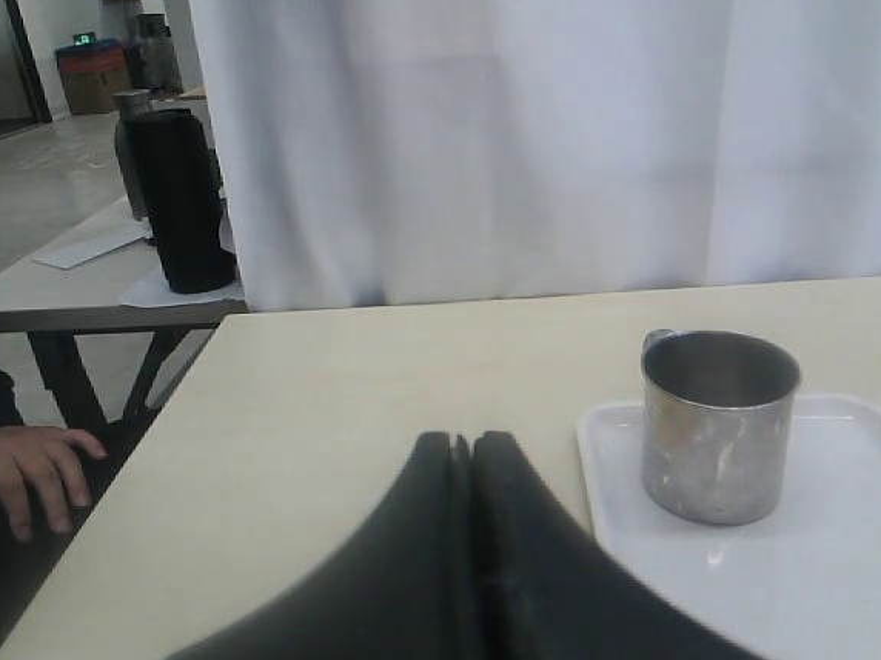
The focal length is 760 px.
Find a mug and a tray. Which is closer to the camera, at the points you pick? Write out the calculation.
Mug: pixel (720, 388), depth: about 46.8 cm
Tray: pixel (846, 585), depth: about 38.5 cm
Compare the depths: 38.5 < 46.8
Closer to the camera: tray
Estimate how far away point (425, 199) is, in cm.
69.4
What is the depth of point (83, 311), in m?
0.84
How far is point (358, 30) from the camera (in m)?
0.62
